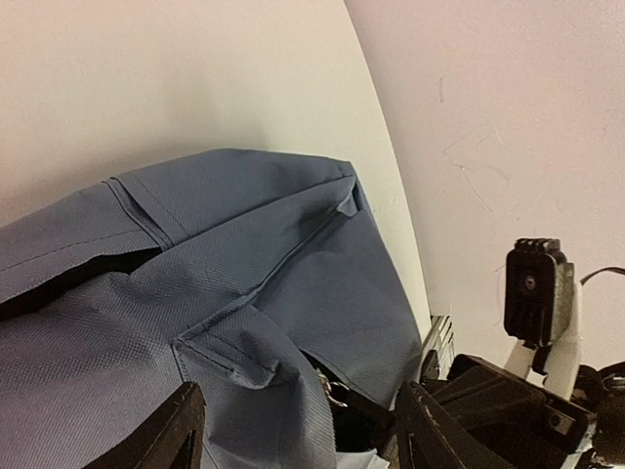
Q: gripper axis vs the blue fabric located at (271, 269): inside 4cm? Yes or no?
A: Yes.
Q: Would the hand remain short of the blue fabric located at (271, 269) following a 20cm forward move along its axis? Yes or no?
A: No.
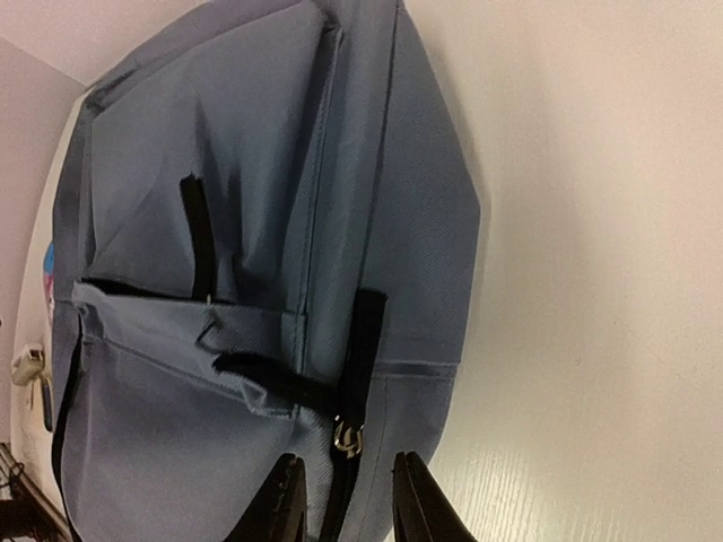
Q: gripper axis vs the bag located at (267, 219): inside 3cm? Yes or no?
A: No.
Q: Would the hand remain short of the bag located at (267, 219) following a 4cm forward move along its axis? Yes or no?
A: Yes.
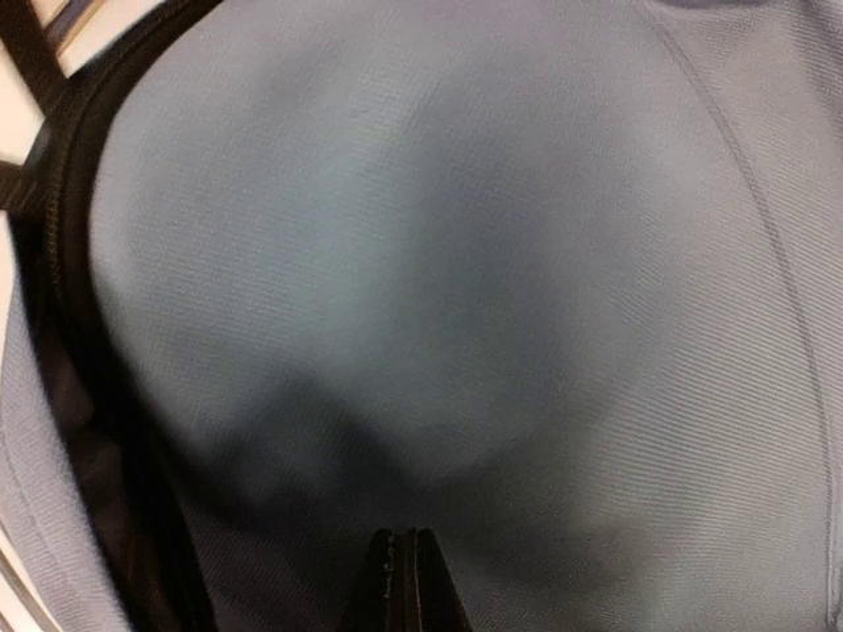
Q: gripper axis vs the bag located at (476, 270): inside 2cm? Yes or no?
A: No.
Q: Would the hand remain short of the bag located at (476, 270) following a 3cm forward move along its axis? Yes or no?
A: Yes.
